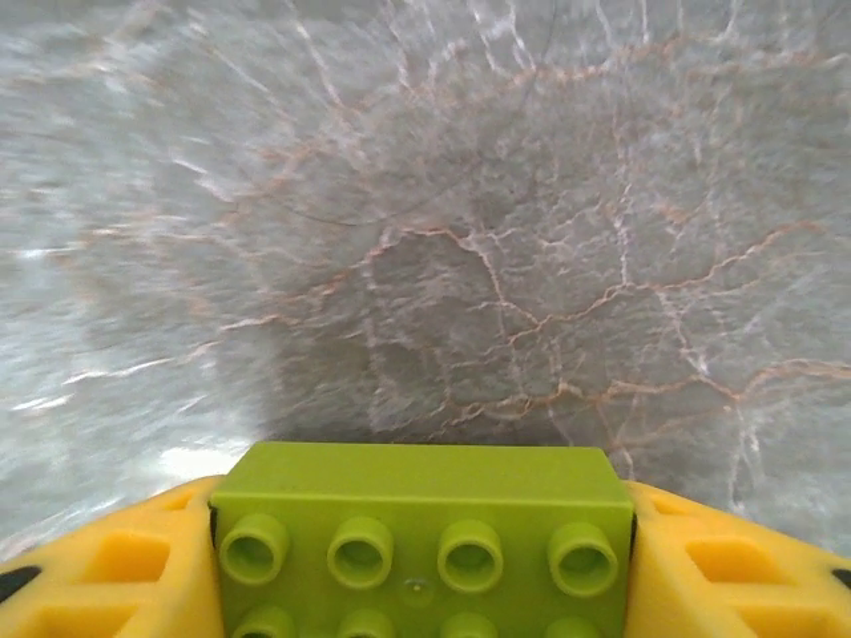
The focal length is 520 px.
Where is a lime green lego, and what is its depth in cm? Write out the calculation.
Location: (347, 541)
Opposite edges: (214, 540), (629, 540)
Size in the image = 629 − 214 = 415 px
True size ≈ 5.9 cm
Distance from the camera = focal length × true size / size in the image = 520 × 5.9 / 415 = 7.4 cm
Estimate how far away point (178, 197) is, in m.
0.097
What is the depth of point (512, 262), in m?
0.096
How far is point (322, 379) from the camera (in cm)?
10.2
